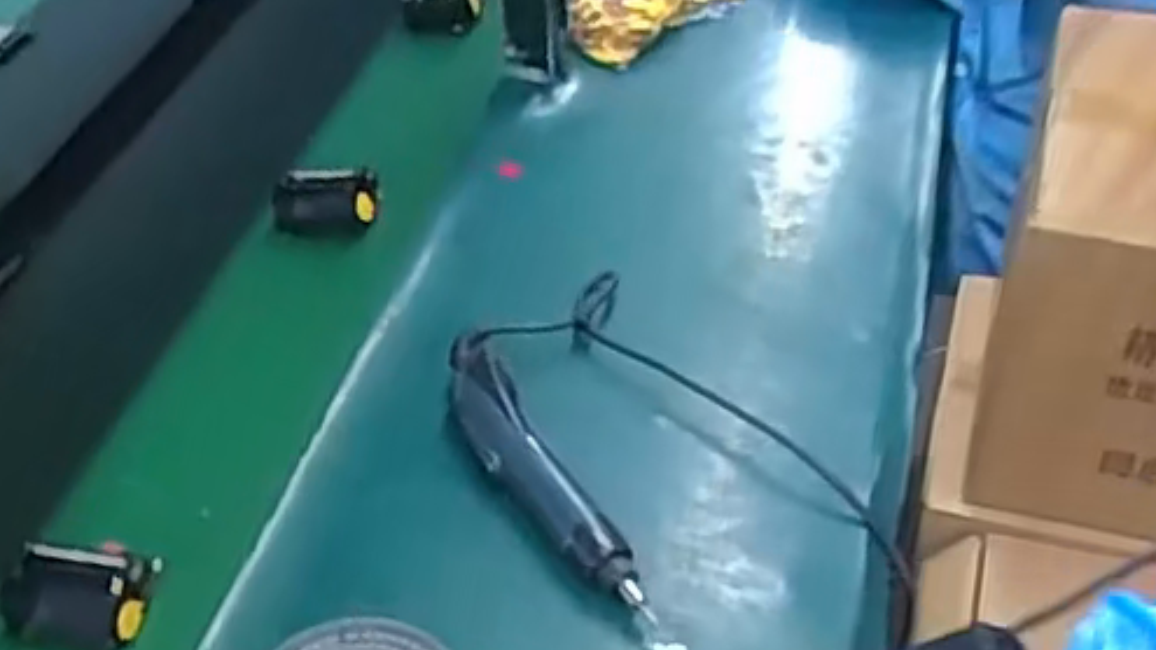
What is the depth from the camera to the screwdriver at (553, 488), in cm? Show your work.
Edge pixels: (453, 346), (640, 626)
True size across the view ≈ 20.0 cm
Apparent size = √((640 - 453)² + (626 - 346)²) = 337 px
Focal length ≈ 1300 px
Depth = focal length · true size / apparent size = 1300 · 20.0 / 337 = 77.2 cm
